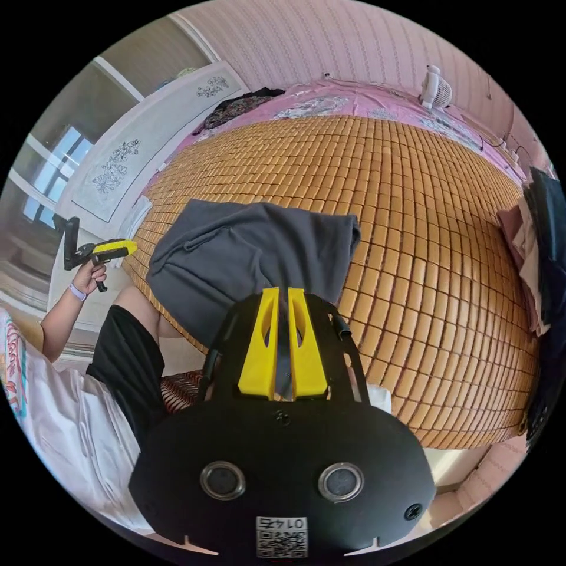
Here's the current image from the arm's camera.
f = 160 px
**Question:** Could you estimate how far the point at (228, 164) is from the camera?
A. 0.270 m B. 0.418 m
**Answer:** B. 0.418 m

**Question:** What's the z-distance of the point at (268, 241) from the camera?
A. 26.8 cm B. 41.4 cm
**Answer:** A. 26.8 cm

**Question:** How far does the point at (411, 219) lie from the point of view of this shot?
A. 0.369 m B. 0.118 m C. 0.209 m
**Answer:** C. 0.209 m

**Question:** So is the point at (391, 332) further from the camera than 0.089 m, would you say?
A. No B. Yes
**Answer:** B. Yes

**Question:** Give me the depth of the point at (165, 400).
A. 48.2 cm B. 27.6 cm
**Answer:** B. 27.6 cm

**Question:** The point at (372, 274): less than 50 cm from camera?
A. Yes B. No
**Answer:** A. Yes

